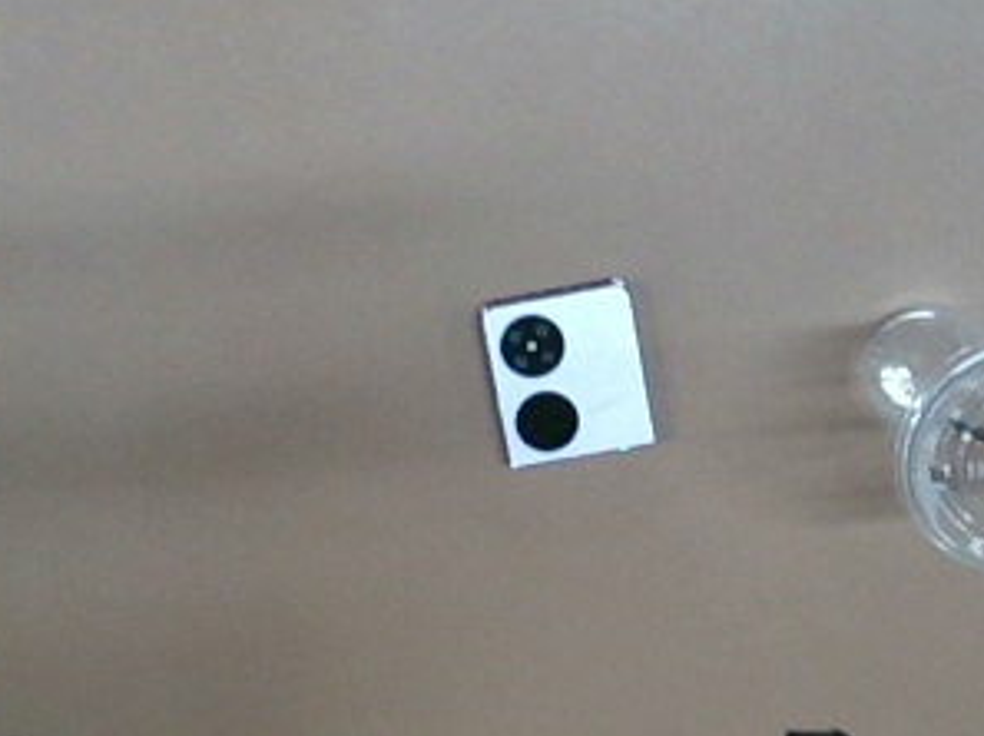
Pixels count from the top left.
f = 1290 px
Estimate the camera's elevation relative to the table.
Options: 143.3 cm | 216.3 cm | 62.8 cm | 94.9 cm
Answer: 62.8 cm
